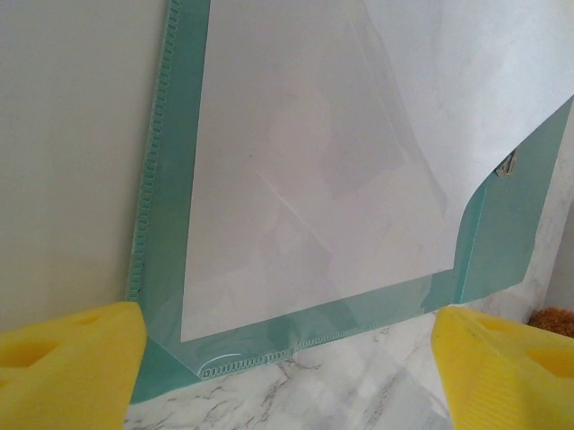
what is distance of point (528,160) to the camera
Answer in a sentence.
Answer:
Point (528,160) appears at a camera distance of 12.9 inches.
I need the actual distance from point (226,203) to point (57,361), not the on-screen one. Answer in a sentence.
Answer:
A string stretched from point (226,203) to point (57,361) would measure 2.4 inches.
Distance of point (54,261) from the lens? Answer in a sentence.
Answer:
The depth of point (54,261) is 3.3 inches.
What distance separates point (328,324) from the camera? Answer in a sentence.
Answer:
In this image, the depth of point (328,324) is roughly 6.5 inches.
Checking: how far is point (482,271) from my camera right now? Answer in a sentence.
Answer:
The z-distance from the camera to point (482,271) is 12.0 inches.
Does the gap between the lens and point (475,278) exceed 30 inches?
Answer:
No
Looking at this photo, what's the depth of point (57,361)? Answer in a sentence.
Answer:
Along the camera's viewing axis, point (57,361) is 2.5 inches out.
